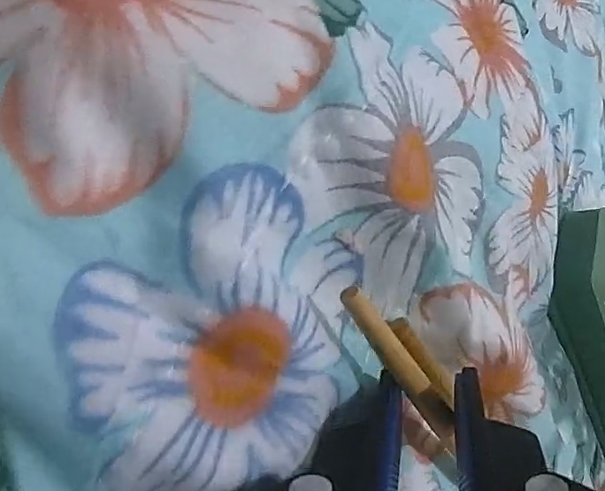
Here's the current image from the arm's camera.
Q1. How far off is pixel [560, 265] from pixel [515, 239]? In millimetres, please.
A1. It's about 70 mm.

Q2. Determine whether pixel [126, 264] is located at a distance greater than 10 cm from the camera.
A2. nope

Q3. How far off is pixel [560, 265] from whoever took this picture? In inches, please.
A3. Depth: 8.1 in.

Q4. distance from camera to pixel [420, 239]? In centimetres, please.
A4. It's roughly 11.7 cm from the lens.

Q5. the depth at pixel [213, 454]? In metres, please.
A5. 0.082 m, roughly.

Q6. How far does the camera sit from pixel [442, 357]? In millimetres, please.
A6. That's 133 mm.

